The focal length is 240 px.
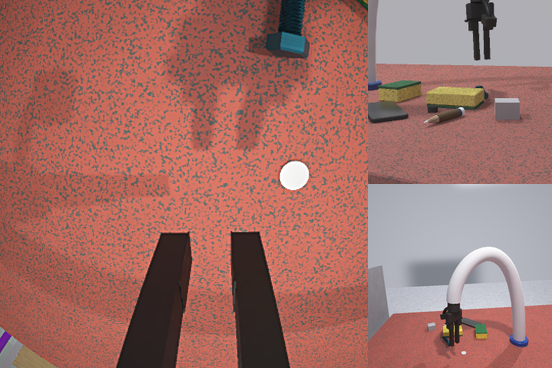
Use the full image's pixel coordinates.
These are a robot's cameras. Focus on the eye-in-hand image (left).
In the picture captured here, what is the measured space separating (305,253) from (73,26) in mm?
276

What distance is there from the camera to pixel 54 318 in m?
0.31

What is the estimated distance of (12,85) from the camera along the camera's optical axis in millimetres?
180

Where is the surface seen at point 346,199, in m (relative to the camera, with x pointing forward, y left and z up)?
(0.168, -0.131, -0.013)

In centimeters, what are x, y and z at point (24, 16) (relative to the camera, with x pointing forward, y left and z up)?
(15.4, 15.3, 15.0)

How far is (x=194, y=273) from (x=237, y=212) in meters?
0.08

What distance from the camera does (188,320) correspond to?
0.816 feet

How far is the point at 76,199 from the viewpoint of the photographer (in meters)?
0.21

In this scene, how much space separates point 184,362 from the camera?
0.961 feet

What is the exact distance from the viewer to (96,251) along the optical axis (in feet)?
0.75

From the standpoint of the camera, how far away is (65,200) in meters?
0.21

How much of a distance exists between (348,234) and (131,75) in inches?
8.75

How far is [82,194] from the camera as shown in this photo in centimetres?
20.7

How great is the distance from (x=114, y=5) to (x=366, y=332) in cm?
46.7

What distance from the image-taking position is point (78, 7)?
147 mm

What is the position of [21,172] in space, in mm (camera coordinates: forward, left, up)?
(212, 165, 12)

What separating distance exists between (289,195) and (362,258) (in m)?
0.11
